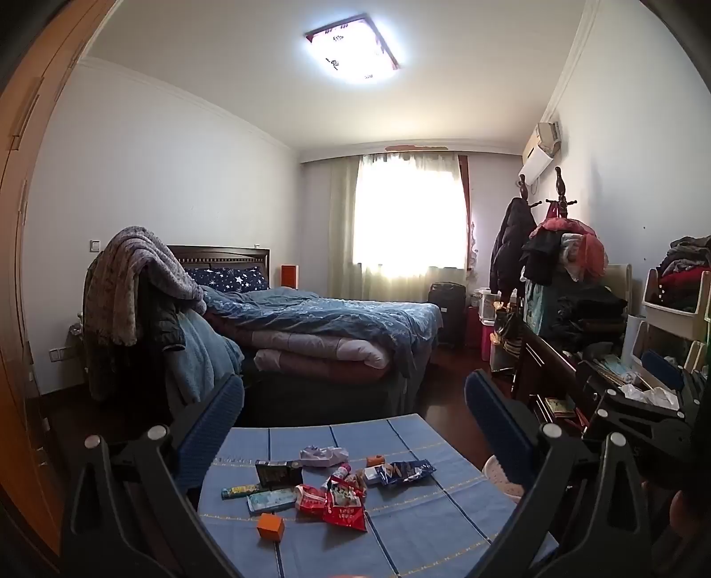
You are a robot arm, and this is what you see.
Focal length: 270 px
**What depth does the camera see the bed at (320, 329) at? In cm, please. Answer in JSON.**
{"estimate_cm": 100.9}

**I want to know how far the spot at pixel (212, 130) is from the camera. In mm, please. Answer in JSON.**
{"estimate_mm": 2182}

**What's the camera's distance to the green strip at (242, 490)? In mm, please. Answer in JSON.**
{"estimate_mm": 388}

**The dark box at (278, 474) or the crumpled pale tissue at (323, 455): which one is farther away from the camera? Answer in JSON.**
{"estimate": "crumpled pale tissue"}

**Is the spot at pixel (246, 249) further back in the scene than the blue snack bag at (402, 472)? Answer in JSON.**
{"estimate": true}

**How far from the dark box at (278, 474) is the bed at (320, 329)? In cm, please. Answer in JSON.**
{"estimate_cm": 61.9}

